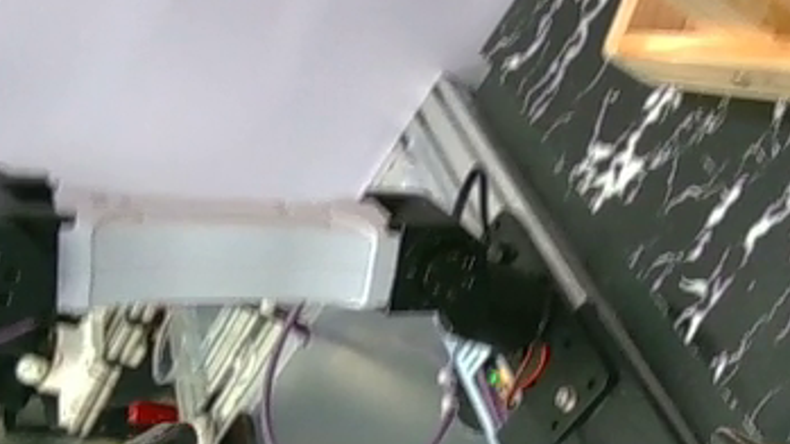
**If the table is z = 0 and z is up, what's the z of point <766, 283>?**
Its height is 0 mm.

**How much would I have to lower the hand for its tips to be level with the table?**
The tips are 339 mm up.

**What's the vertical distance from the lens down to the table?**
It's 429 mm up.

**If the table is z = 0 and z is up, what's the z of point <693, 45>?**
Its height is 55 mm.

